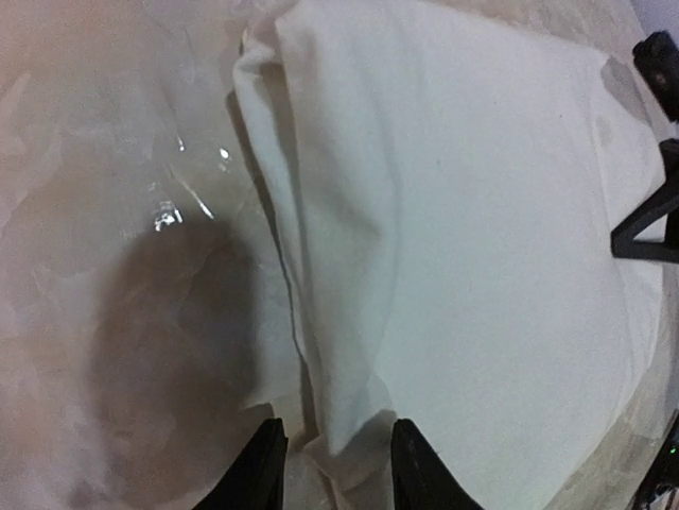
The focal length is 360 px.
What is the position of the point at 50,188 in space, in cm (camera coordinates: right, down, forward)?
(-8.1, -1.7, 7.9)

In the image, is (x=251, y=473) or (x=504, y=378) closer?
(x=251, y=473)

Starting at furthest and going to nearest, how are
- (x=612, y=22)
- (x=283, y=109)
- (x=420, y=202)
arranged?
(x=612, y=22) → (x=420, y=202) → (x=283, y=109)

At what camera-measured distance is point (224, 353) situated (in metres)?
0.099

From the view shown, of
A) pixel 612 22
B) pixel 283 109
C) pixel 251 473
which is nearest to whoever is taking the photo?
pixel 251 473

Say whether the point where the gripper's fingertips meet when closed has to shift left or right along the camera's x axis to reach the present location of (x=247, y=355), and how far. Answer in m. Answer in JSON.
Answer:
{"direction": "left", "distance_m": 0.027}

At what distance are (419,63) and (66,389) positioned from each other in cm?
17.2

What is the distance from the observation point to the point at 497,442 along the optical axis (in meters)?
0.150

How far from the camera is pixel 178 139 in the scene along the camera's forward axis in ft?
0.311

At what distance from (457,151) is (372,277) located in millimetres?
67

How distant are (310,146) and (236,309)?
0.182 ft

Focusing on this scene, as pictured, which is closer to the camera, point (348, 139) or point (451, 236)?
point (348, 139)

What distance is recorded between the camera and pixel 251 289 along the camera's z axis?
10.3cm

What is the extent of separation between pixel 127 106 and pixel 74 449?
4.10 inches

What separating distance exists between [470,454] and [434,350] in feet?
0.201

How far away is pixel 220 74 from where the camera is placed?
0.100 m

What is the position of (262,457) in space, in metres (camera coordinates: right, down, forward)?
(-0.017, 0.047, 0.071)

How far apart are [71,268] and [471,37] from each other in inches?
7.43

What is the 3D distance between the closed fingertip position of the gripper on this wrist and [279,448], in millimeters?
17

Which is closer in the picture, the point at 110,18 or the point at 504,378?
the point at 110,18

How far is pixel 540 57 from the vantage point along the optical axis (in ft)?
0.569

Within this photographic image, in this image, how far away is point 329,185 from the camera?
115 millimetres

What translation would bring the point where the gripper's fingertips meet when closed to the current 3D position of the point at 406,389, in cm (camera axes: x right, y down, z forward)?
(2.6, 0.0, 3.4)

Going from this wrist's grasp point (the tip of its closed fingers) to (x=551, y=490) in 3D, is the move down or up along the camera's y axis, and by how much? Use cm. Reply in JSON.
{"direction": "down", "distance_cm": 10.8}

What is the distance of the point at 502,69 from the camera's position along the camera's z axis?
15.7 centimetres

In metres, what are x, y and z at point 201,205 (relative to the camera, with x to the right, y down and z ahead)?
(-0.039, -0.013, 0.097)

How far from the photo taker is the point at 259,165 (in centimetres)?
10.5
